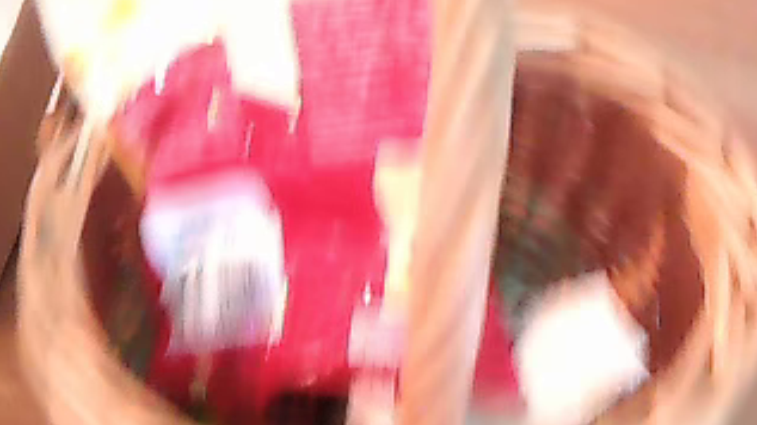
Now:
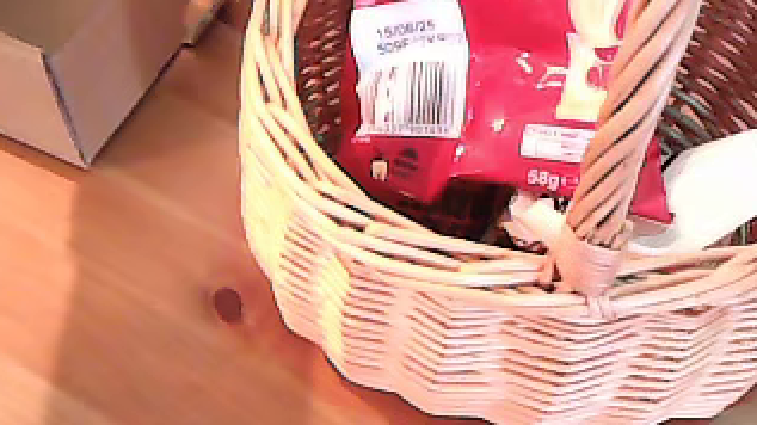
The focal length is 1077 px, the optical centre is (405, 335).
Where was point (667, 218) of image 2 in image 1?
[520, 405]
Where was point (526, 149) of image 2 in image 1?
[354, 353]
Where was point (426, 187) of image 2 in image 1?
[254, 398]
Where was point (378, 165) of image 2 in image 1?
[195, 386]
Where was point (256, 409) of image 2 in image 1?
out of view
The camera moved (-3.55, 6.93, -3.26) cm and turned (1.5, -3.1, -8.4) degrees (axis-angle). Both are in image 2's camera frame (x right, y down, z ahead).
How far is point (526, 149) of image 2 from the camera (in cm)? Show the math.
Match in image 1: (354, 353)
Lens distortion: small
Without the rotation = (354, 353) rotated by (-1.5, 3.1, 8.4) degrees = (408, 378)
Disparity in y = 378 - 149 = 229 px
Pixels from centre = 378 - 335 = 43 px
Depth = (focal length · move down - pixels from centre · move ahead) / disparity = (1077 · 6.93 - 43 · (-3.26)) / 229 = (7463.61 - (-140.18)) / 229 = 7603.79 / 229 = 33.2 cm
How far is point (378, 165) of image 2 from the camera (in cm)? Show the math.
Match in image 1: (195, 386)
Lens distortion: small
Without the rotation = (195, 386) rotated by (-1.5, 3.1, 8.4) degrees = (247, 387)
Disparity in y = 387 - 165 = 222 px
Pixels from centre = 387 - 335 = 52 px
Depth = (focal length · move down - pixels from centre · move ahead) / disparity = (1077 · 6.93 - 52 · (-3.26)) / 222 = (7463.61 - (-169.52)) / 222 = 7633.13 / 222 = 34.4 cm
